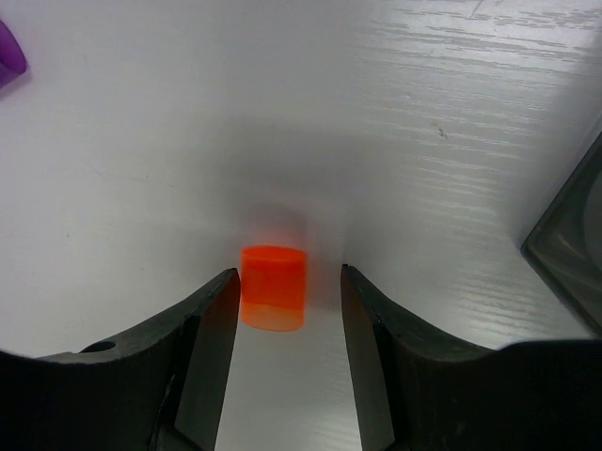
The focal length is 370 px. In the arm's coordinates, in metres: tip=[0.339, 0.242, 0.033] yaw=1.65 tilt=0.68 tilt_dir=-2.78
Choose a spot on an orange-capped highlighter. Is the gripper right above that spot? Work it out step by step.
Orange-capped highlighter: pixel (275, 272)
Going straight down, the gripper lands at: (289, 276)
Gap right in the picture ≈ -0.005 m
Gap up in the picture ≈ 0.003 m
Picture right, in the arm's axes = (cos(yaw), sin(yaw)) = (cos(1.65), sin(1.65)) = (-0.079, 0.997)
Picture up, in the arm's axes = (-sin(yaw), cos(yaw)) = (-0.997, -0.079)
Move = gap right × picture right + gap up × picture up = -0.005 × (-0.079, 0.997) + 0.003 × (-0.997, -0.079) = (-0.003, -0.005) m
Target = tip + move = (0.339, 0.242) + (-0.003, -0.005) = (0.336, 0.237) m
Distance to move = √((-0.003)² + (-0.005)²) = 0.006 m
Lined up (within 0.02 m)? 0.006 < 0.02, so yes
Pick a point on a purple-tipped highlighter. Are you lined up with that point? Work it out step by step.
Purple-tipped highlighter: pixel (17, 61)
Going straight down, the gripper lands at: (289, 276)
Gap right in the picture ≈ -0.110 m
Gap up in the picture ≈ 0.087 m
Picture right, in the arm's axes = (cos(yaw), sin(yaw)) = (cos(1.65), sin(1.65)) = (-0.079, 0.997)
Picture up, in the arm's axes = (-sin(yaw), cos(yaw)) = (-0.997, -0.079)
Move = gap right × picture right + gap up × picture up = -0.110 × (-0.079, 0.997) + 0.087 × (-0.997, -0.079) = (-0.078, -0.117) m
Target = tip + move = (0.339, 0.242) + (-0.078, -0.117) = (0.261, 0.125) m
Distance to move = √((-0.078)² + (-0.117)²) = 0.141 m
Lined up (within 0.02 m)? 0.141 ≥ 0.02, so no
